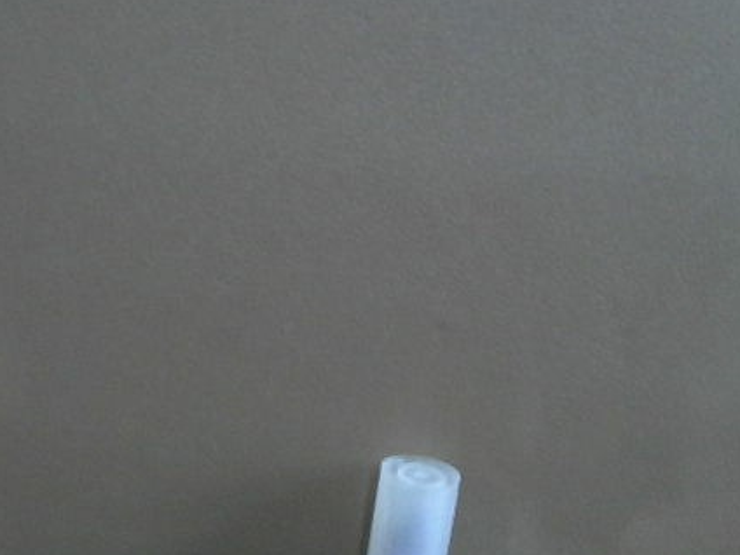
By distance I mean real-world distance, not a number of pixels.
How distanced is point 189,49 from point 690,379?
0.119 m

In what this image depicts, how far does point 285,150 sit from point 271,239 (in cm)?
1.8

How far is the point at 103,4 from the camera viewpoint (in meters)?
0.149

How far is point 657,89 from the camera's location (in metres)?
0.156

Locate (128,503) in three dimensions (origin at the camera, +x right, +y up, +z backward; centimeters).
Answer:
(-4.9, -4.6, -16.6)

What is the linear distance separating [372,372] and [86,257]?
6.1cm

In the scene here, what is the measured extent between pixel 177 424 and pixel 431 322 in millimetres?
55

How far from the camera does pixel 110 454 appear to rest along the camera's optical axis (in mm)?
164

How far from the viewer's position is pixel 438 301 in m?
0.161

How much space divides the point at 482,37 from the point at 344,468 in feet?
0.295

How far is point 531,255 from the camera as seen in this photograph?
160mm

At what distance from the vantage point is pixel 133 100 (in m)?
0.152

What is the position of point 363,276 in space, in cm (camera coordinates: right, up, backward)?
(-0.1, 0.0, -16.0)

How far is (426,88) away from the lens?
154 millimetres

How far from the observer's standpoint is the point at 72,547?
0.167 meters

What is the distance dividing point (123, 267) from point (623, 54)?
0.347 ft

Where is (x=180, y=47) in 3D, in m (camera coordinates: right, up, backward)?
(-0.036, 0.044, -0.151)

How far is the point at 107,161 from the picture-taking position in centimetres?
15.4
